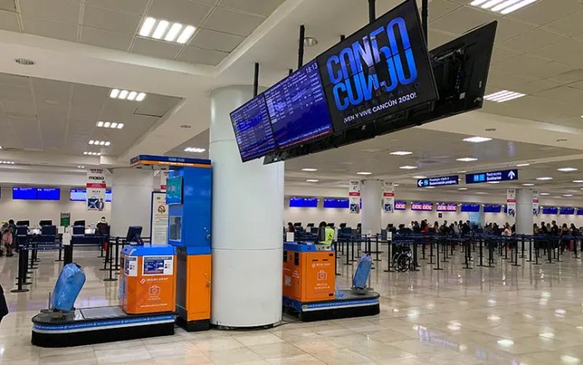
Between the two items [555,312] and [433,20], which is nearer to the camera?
[433,20]

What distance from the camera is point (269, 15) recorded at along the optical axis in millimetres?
4695

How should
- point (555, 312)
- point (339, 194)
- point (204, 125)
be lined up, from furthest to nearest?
point (339, 194)
point (204, 125)
point (555, 312)

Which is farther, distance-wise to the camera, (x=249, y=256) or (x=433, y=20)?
(x=249, y=256)

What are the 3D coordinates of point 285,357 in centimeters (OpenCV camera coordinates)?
(-6, 192, 513)

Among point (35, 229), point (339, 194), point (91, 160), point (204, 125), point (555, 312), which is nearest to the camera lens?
point (555, 312)

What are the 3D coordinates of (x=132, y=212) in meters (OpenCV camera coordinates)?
(-6.23, 1.18, 18.34)

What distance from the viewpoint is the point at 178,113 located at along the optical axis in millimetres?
8602

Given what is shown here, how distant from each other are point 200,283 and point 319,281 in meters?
1.86

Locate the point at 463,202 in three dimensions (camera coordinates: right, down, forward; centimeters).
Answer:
(1303, 149, 3538)

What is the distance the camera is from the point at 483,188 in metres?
28.7

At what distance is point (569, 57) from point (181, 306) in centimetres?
597

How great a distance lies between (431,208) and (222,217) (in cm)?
3074

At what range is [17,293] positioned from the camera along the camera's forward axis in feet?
29.6

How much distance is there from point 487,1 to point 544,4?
1.76ft

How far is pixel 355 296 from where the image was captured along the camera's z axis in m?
7.43

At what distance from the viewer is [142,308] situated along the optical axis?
231 inches

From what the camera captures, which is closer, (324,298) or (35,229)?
(324,298)

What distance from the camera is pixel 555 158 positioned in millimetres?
14266

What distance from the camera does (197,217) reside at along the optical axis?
6410 mm

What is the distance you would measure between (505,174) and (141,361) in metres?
14.3

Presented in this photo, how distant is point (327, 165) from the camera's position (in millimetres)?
18219

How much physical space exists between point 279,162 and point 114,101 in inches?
141
